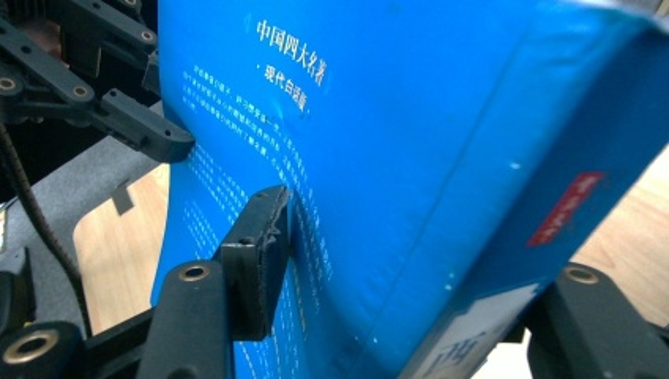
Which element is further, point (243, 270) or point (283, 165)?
point (283, 165)

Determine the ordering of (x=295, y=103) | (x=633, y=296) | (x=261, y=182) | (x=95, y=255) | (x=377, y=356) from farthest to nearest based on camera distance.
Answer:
(x=95, y=255) > (x=633, y=296) > (x=261, y=182) > (x=295, y=103) > (x=377, y=356)

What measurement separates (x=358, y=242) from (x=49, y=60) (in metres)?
0.153

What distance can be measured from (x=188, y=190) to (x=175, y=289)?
12.3cm

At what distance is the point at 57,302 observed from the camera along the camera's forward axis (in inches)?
48.24

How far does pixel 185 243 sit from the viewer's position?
0.612 feet

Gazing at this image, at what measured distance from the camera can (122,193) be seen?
1.461 feet

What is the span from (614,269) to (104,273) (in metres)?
0.492

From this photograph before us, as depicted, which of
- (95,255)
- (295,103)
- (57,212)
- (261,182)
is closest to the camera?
(295,103)

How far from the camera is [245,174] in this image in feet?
0.443

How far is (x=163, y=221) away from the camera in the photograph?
402mm

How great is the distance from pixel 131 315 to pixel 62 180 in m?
1.461

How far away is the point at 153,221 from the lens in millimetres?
406

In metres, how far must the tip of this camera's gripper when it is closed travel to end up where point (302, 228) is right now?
0.030

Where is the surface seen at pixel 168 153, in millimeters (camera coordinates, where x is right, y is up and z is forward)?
(-75, 16, 156)

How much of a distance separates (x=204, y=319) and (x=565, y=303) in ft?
0.205

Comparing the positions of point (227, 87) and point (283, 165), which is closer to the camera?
point (283, 165)

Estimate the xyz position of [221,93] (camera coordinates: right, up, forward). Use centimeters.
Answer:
(-4.4, 3.8, 13.6)

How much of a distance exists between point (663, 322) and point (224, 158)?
317 millimetres

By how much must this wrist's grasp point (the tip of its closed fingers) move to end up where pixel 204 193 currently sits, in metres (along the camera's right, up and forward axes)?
(-0.070, 0.005, 0.051)

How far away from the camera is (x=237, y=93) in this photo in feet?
0.423

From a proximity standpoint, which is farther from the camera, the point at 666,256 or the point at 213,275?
the point at 666,256

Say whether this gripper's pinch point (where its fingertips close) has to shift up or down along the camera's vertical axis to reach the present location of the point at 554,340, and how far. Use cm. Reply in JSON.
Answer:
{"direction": "down", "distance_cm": 2.0}

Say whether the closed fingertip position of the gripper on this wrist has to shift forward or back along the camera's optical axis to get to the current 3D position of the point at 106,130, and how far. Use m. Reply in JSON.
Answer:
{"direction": "forward", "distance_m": 0.038}

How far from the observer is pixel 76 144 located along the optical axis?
134.9 cm

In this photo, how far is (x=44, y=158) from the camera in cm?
129.4

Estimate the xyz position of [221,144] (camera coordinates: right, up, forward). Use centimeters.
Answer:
(-4.7, 1.9, 14.4)
